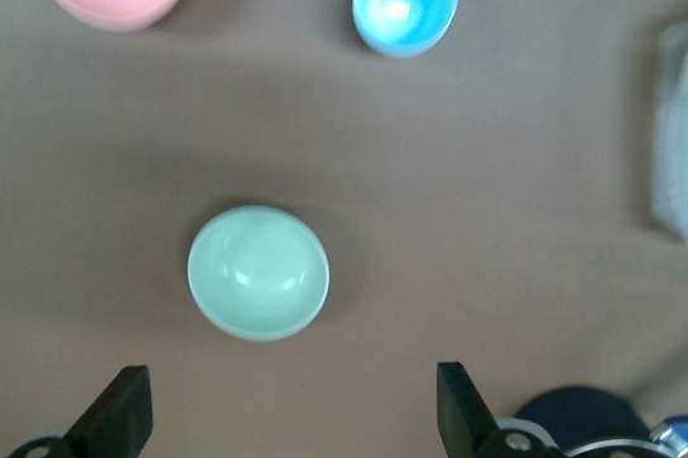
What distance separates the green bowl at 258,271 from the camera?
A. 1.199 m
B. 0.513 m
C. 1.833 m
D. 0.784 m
B
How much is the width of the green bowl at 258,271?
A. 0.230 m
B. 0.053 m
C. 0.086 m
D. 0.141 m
D
